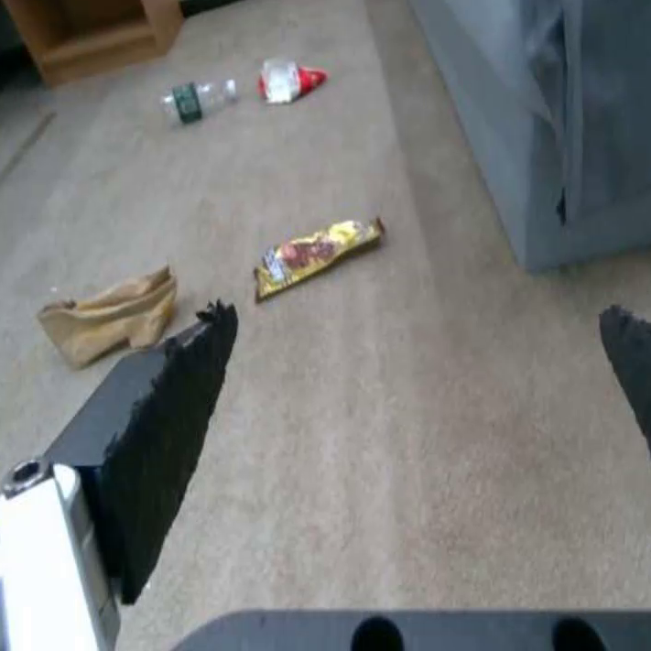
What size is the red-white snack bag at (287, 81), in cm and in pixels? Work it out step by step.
Physical span: about 15.8 cm
Edges: (258, 81), (324, 81)
Span in pixels = 324 - 258 = 66 px
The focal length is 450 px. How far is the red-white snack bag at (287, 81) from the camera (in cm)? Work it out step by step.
Depth = focal length * physical span / span in pixels = 450 * 15.8 / 66 = 107.7 cm
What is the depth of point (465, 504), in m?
0.428
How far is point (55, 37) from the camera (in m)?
1.467
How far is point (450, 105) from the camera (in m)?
0.900
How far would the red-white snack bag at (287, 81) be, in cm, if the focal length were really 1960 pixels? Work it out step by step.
Depth = focal length * physical span / span in pixels = 1960 * 15.8 / 66 = 469.2 cm
